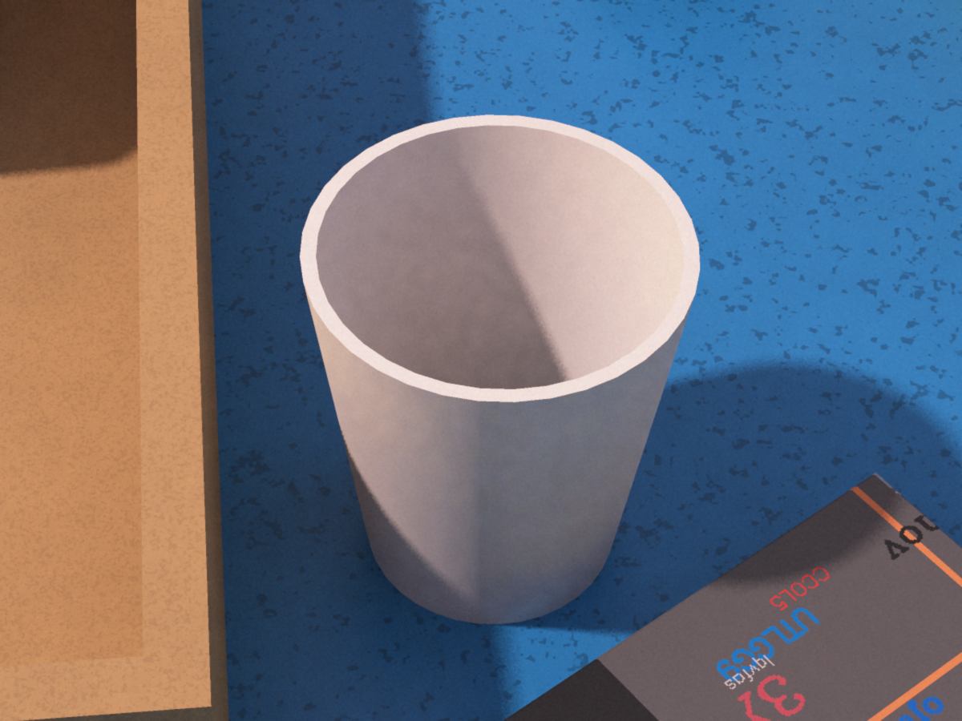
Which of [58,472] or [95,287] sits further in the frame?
[95,287]

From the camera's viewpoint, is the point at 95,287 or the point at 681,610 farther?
the point at 95,287

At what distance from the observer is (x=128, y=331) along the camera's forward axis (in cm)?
55.3

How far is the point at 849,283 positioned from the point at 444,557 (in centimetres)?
14.1

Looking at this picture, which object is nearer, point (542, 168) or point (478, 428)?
point (478, 428)

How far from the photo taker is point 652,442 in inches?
21.18

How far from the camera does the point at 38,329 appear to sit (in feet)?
1.81

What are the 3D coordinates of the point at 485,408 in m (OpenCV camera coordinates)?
(0.001, 0.009, 0.436)

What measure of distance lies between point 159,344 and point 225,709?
7.4cm

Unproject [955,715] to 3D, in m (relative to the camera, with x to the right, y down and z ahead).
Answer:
(0.091, 0.068, 0.463)

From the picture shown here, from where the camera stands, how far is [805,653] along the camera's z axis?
47.2 centimetres

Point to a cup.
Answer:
(499, 306)

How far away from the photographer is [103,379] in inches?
21.40

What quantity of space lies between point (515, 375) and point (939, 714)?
0.12 metres

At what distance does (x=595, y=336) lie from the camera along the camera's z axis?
0.51 meters

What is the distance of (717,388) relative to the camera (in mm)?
549

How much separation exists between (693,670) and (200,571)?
10.5 centimetres

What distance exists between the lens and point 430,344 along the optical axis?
0.51 meters
